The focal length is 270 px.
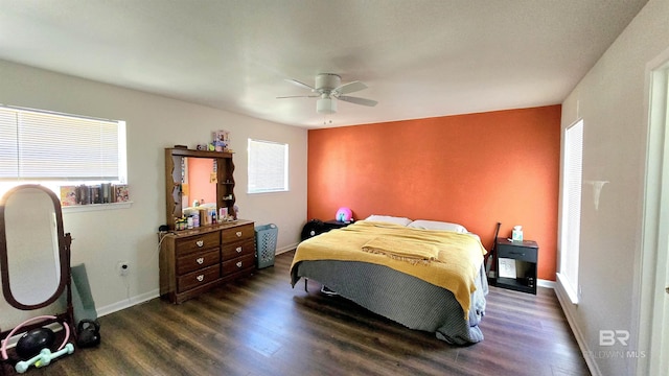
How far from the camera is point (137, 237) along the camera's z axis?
3070 millimetres

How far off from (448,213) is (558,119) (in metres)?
1.84

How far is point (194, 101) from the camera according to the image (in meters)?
3.46

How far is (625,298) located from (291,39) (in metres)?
2.60

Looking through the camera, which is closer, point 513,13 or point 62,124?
point 513,13

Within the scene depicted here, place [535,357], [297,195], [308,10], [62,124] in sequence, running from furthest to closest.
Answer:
[297,195]
[62,124]
[535,357]
[308,10]

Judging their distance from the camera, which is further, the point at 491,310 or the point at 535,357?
the point at 491,310

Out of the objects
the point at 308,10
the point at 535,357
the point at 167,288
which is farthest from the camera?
the point at 167,288

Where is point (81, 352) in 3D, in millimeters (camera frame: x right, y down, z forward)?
(-2087, 1356, 2184)

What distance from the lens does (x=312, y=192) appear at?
567 cm

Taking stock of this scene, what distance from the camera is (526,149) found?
142 inches

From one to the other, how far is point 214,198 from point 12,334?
2.21 m

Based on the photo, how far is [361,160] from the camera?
499 cm

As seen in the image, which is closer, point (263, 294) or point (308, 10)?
point (308, 10)

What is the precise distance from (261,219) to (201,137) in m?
1.70

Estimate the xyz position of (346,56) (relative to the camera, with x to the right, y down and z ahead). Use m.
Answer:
(0.09, -1.03, 2.08)

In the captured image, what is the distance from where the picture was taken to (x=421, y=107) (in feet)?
11.9

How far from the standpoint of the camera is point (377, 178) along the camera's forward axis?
4828 mm

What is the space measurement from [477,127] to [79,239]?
5025 millimetres

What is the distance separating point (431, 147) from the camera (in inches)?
169

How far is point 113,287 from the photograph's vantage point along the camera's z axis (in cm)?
288

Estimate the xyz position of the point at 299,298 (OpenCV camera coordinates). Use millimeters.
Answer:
(-419, 1321, 3176)

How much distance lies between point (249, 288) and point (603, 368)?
3.35 meters
